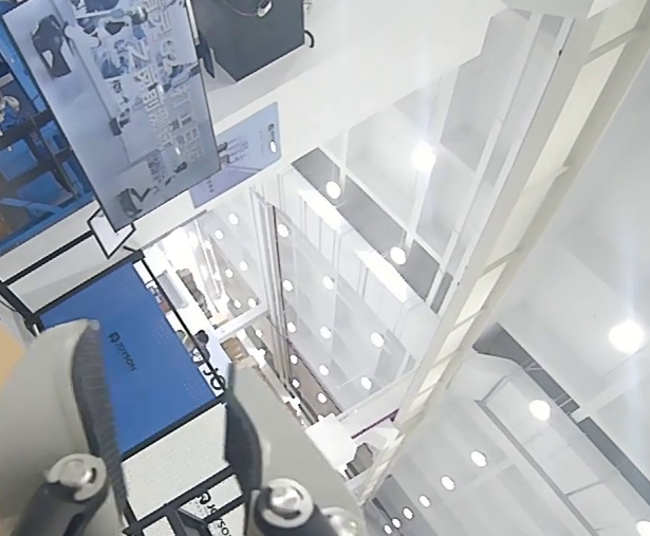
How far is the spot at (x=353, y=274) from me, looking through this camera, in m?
6.846 metres.
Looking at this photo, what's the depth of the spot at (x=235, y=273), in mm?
Around 6899 millimetres.
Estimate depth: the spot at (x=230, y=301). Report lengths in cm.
Estimated at 682.4 centimetres.
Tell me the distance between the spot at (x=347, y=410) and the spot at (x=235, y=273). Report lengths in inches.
Looks like 92.9 inches.
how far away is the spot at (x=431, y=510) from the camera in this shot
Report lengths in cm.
I'd estimate 763.3 centimetres.
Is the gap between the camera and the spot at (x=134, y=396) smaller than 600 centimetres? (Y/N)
Y
